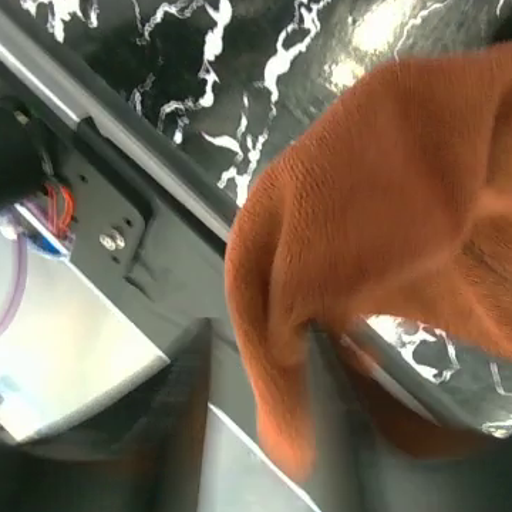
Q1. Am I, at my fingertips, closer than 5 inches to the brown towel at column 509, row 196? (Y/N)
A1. Y

